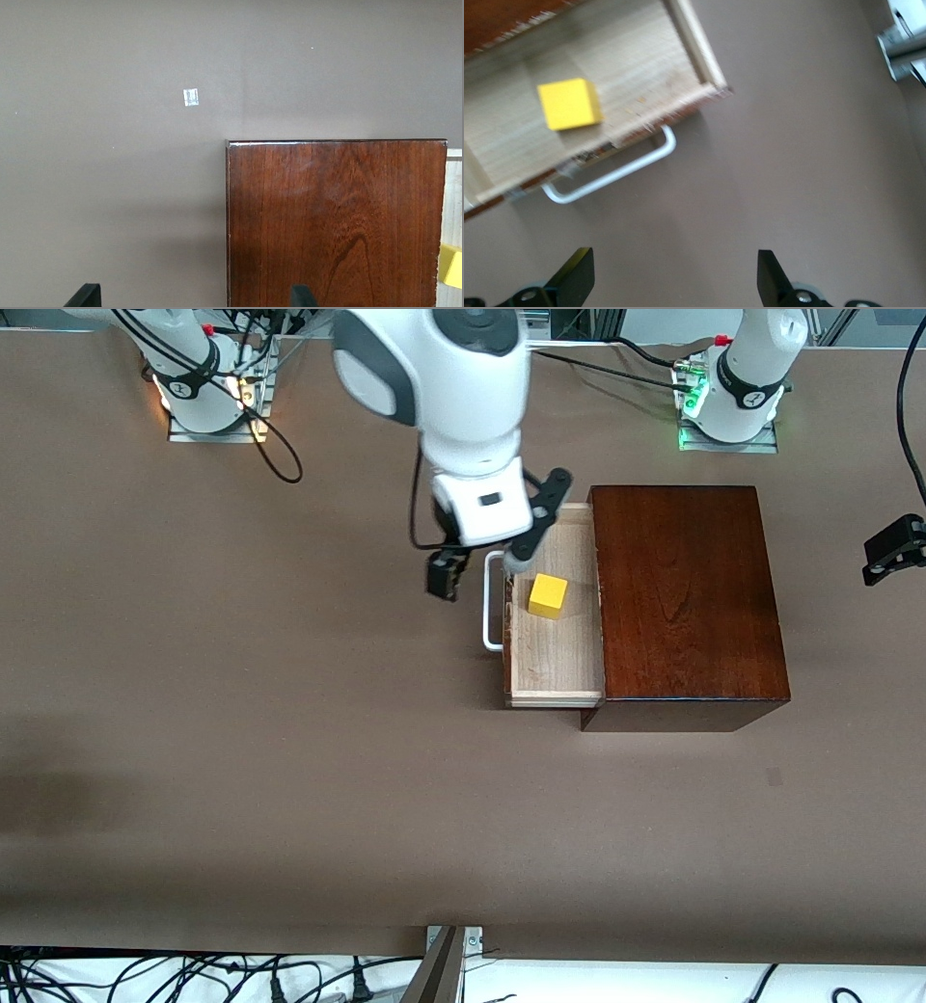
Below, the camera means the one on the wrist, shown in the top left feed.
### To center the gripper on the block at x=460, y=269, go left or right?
right

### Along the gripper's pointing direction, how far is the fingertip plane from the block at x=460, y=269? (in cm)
26.1 cm

